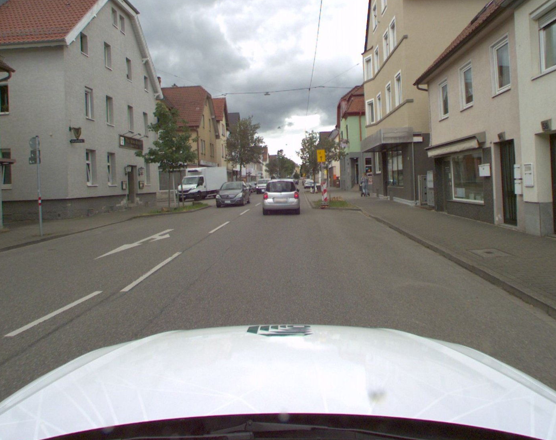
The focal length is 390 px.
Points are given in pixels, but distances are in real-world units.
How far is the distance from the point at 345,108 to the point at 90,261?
3814 cm

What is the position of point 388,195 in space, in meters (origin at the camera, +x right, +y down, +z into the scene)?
(6.50, -1.52, 22.80)

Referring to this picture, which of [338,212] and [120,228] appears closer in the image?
[120,228]

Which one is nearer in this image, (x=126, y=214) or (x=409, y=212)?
(x=409, y=212)

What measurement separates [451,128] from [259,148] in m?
33.8

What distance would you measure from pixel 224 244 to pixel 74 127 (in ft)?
40.7

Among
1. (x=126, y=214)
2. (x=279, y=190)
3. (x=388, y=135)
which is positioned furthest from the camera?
(x=126, y=214)

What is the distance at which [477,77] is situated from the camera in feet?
35.4

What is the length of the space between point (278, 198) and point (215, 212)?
4.09m

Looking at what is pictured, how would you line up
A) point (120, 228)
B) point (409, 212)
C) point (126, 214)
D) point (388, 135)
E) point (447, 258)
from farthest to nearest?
point (126, 214)
point (388, 135)
point (409, 212)
point (120, 228)
point (447, 258)

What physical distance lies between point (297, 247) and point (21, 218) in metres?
15.3

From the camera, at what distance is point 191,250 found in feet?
27.7

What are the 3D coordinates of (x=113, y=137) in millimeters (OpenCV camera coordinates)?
(-9389, -4644, 21618)

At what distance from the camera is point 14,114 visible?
17169mm

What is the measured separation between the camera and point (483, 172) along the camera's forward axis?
10.6 meters

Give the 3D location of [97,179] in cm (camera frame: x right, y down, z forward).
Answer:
(-943, -211, 1997)

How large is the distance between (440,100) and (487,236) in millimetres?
7083

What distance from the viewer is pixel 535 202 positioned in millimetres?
8519

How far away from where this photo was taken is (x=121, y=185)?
22.6 metres

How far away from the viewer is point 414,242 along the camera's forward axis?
9095 mm

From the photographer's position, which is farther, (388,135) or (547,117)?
(388,135)

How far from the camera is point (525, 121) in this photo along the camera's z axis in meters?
8.49

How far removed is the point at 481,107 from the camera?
10.7 meters
